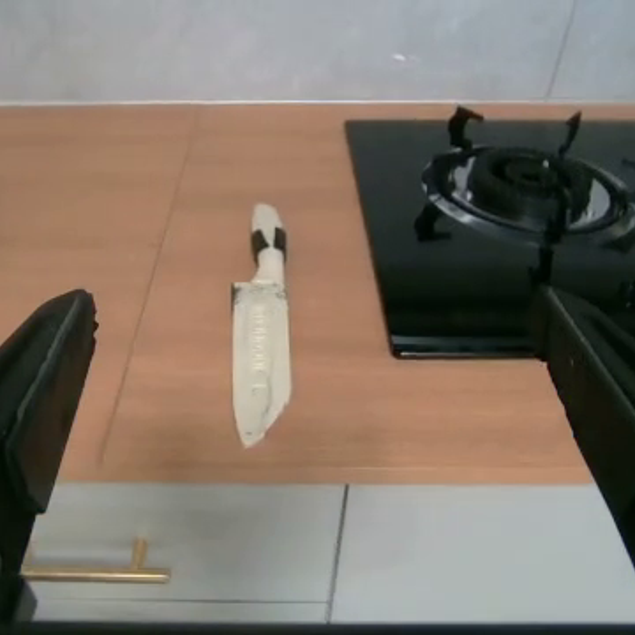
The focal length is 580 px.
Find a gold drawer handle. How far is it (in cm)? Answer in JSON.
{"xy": [136, 574], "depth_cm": 43.0}
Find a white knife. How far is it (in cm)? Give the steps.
Pixel: (261, 337)
Edges: (234, 325), (288, 324)
Span in pixels = sqrt((288 - 234)**2 + (325 - 324)**2) = 54 px
Physical span ~ 4.0 cm
Depth = focal length * physical span / span in pixels = 580 * 4.0 / 54 = 43.0 cm
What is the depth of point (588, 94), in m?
0.747
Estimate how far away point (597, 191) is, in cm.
55.1
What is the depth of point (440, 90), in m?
0.749
